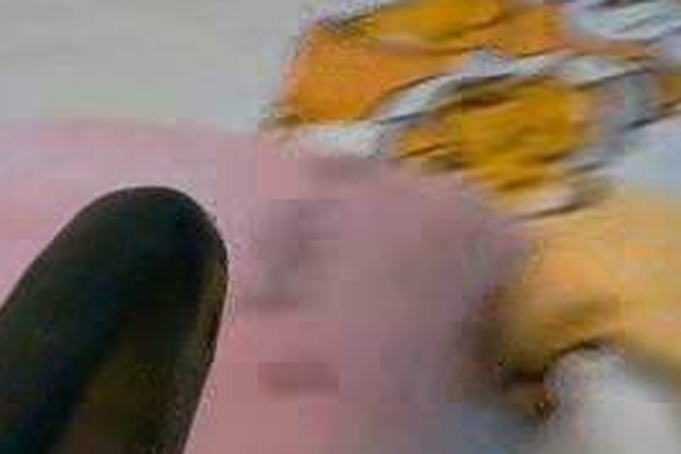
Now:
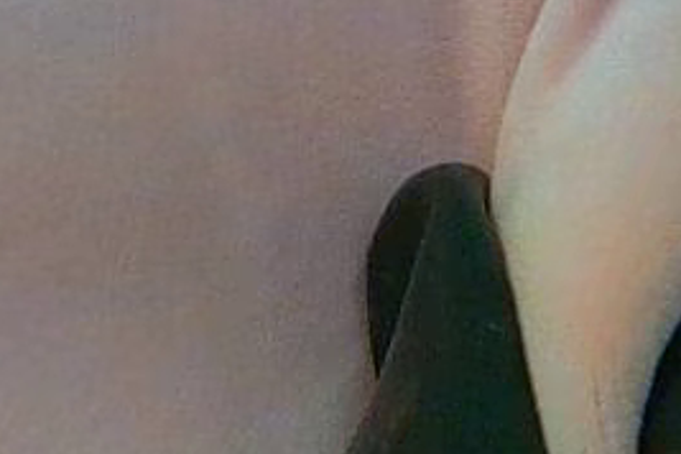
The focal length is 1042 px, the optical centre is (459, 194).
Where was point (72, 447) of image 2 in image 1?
out of view
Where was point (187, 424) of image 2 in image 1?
out of view
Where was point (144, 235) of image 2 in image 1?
out of view
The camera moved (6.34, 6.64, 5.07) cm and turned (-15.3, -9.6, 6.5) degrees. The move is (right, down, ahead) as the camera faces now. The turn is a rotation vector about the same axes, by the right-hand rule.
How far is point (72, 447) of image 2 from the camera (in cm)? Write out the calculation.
Match in image 1: out of view, so can't triangulate
Estimated depth ~ 8.8 cm
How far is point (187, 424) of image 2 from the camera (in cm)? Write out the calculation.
Match in image 1: out of view, so can't triangulate
Estimated depth ~ 9.0 cm
